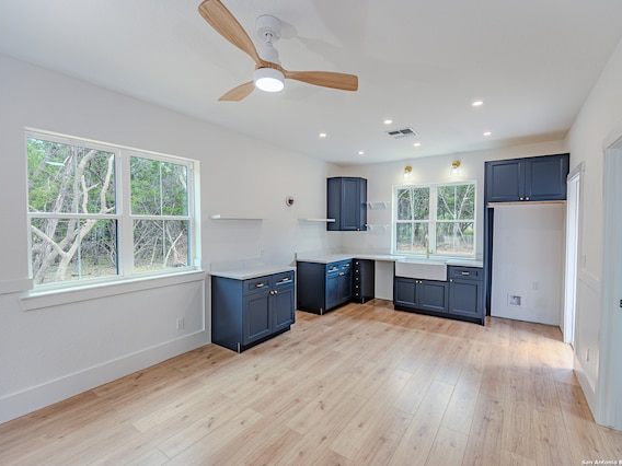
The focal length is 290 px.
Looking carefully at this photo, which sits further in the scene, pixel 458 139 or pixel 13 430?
pixel 458 139

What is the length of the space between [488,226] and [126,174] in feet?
16.1

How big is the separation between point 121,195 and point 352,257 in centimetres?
363

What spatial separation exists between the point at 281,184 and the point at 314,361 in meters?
2.77

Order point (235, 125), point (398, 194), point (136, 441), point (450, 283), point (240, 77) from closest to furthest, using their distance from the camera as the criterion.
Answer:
1. point (136, 441)
2. point (240, 77)
3. point (235, 125)
4. point (450, 283)
5. point (398, 194)

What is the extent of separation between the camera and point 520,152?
14.2ft

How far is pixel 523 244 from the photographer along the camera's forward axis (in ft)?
14.3

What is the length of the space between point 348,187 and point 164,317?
12.5ft

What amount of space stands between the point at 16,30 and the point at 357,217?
15.9 feet

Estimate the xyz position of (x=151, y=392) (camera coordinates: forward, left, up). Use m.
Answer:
(2.68, 1.40, -1.41)

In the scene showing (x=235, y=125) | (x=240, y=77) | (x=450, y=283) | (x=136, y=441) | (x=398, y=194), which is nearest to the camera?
(x=136, y=441)

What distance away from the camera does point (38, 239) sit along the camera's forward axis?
2599 mm

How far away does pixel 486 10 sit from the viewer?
5.31 feet

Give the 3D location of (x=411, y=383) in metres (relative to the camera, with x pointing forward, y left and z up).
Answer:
(2.72, -0.95, -1.42)

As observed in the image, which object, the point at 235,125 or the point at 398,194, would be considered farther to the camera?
the point at 398,194

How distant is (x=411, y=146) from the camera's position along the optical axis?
14.7 ft

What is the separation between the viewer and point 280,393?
2.62 meters

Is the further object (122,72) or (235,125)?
(235,125)

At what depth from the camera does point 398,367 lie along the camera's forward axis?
3041mm

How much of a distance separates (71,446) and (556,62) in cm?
438

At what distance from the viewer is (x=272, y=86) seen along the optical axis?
1.95 meters

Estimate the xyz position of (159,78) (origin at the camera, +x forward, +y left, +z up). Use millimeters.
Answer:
(2589, 1290, 1328)

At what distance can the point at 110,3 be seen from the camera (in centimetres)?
172
